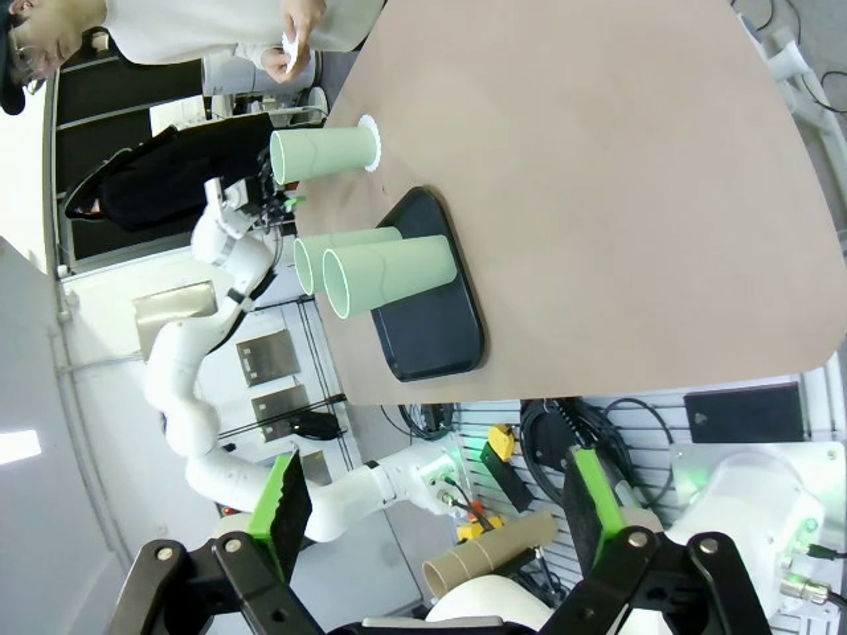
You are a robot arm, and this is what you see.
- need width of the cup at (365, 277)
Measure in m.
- That'd be about 0.071 metres.
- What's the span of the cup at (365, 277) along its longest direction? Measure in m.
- Best guess, 0.165 metres.
